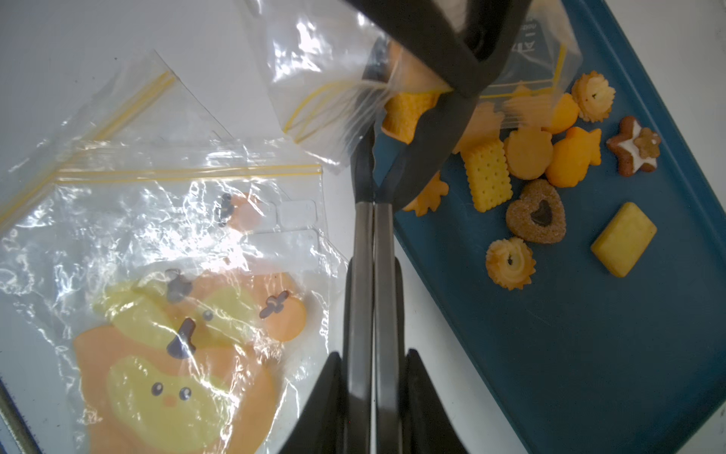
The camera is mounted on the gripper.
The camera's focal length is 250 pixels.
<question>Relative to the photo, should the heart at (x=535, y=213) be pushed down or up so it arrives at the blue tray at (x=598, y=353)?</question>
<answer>down</answer>
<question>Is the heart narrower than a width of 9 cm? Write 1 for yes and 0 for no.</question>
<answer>1</answer>
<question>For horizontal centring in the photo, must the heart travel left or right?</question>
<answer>left</answer>
